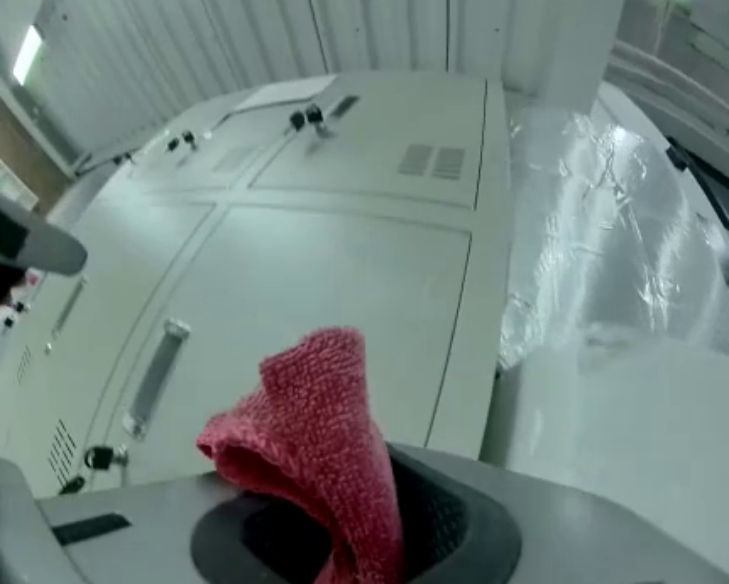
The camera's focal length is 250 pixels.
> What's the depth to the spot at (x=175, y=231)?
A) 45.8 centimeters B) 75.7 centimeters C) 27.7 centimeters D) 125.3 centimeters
C)
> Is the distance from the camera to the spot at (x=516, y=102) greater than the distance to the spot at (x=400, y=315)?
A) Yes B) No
A)
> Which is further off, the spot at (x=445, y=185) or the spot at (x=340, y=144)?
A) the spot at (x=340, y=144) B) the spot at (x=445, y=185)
A)
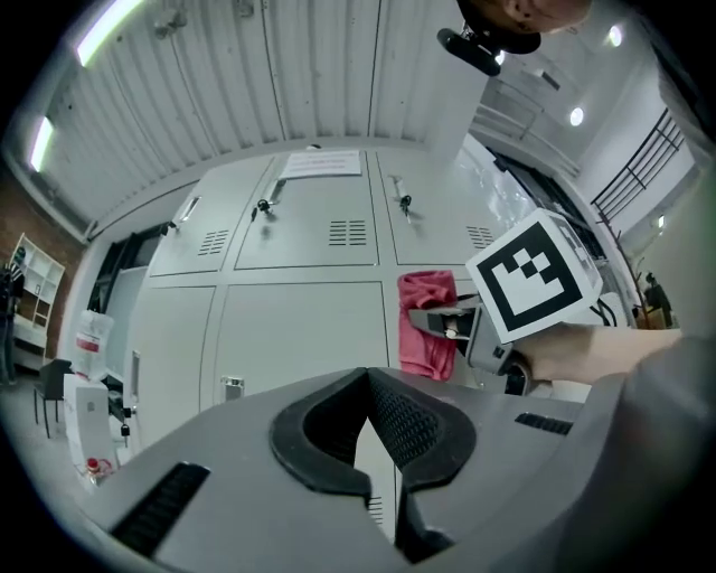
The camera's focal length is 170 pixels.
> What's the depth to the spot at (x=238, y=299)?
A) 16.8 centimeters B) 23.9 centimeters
B)
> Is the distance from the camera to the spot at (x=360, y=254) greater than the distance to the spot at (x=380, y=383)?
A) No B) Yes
B)
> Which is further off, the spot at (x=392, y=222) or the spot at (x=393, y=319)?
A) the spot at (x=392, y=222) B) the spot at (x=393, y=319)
A)
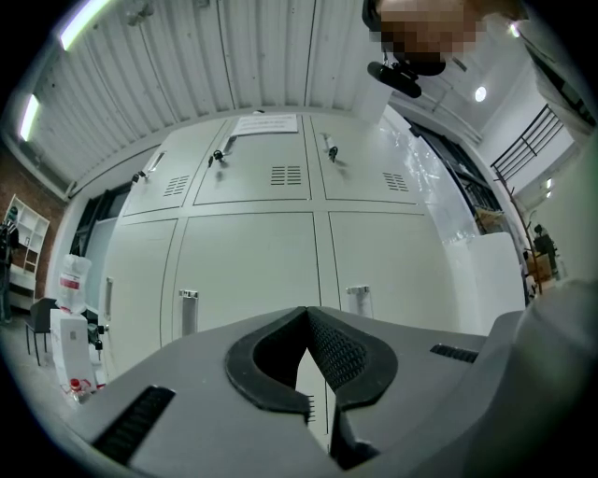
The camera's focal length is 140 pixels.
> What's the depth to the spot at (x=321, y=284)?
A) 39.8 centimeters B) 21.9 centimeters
B)
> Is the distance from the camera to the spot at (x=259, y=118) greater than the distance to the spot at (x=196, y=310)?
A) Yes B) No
A)
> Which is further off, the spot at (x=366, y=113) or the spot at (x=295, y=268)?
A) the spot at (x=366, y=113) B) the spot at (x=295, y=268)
A)
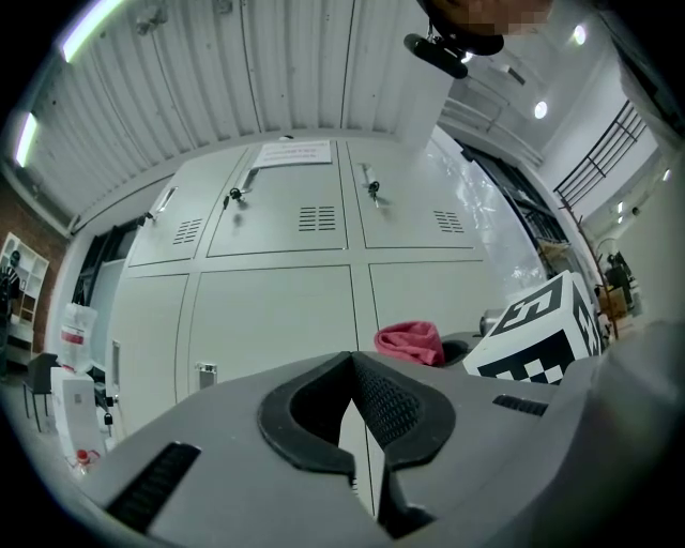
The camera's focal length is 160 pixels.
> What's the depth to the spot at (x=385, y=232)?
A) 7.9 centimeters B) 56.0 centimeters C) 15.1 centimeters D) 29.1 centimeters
D)
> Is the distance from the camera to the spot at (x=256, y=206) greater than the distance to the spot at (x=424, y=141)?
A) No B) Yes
A)
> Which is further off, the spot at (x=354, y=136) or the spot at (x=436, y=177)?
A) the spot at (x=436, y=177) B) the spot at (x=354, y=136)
B)
